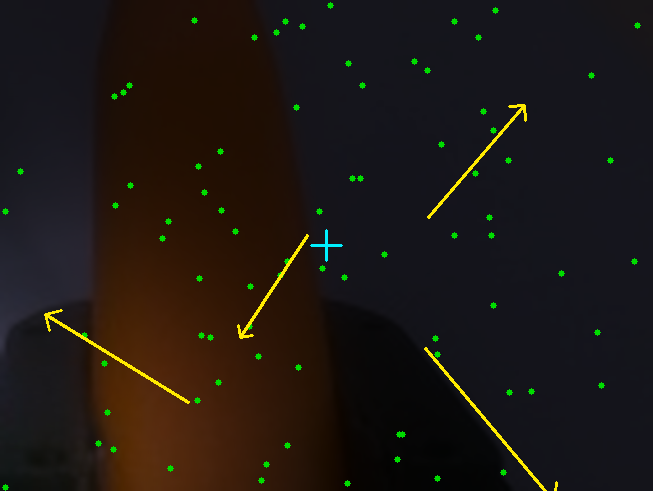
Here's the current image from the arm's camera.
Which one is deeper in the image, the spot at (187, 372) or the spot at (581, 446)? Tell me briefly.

the spot at (581, 446)

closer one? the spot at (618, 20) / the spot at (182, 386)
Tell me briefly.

The spot at (182, 386) sits closer.

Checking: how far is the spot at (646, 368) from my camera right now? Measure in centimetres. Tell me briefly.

Approximately 20.8cm.

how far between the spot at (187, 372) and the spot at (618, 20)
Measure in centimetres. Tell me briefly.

roughly 25.8cm

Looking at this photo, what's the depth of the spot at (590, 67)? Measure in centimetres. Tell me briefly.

26.2cm.

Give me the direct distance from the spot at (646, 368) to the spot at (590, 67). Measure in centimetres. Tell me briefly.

About 8.5cm.

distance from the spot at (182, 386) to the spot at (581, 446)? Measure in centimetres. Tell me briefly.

~12.9cm

